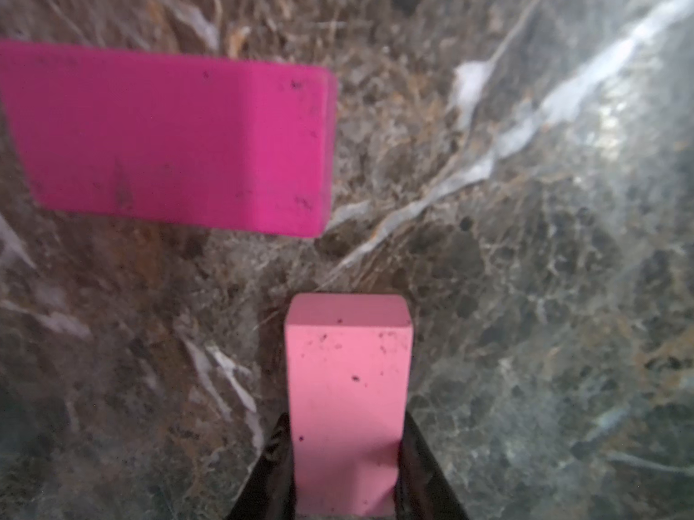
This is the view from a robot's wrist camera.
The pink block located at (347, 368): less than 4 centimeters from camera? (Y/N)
N.
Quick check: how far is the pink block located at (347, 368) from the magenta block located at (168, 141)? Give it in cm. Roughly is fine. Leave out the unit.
6
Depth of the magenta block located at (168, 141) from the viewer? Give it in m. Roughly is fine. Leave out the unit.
0.06
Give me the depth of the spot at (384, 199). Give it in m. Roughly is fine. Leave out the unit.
0.07
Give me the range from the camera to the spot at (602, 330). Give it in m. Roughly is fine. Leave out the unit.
0.08
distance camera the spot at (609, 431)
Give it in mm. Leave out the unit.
94
